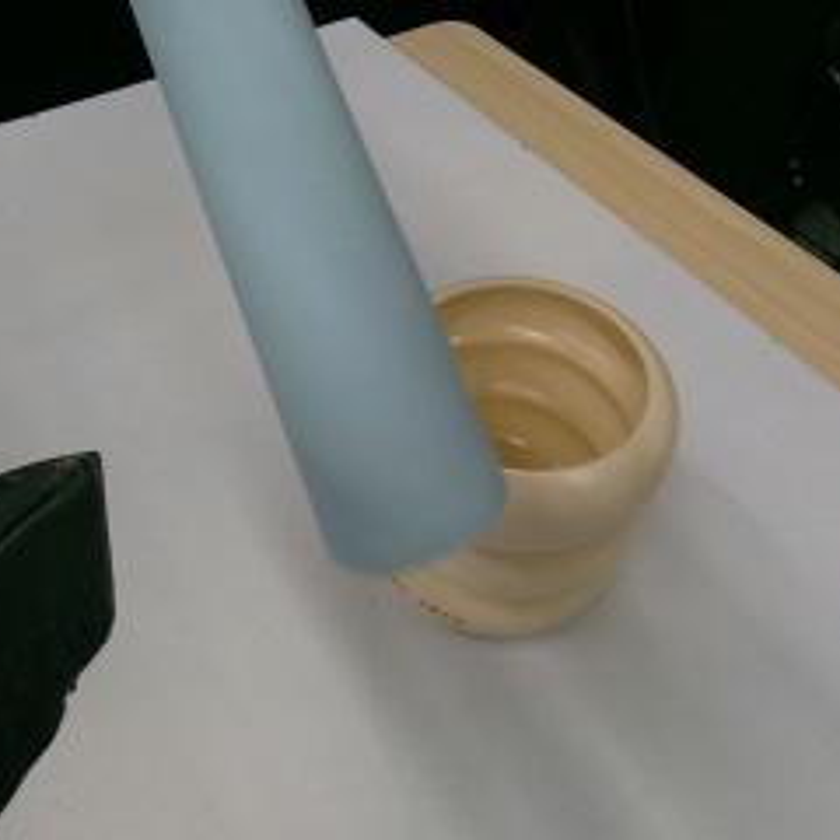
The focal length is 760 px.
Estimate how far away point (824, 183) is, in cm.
149.1
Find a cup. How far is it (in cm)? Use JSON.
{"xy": [568, 379], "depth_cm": 27.6}
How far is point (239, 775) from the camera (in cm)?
25.6
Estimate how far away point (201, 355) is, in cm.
37.1
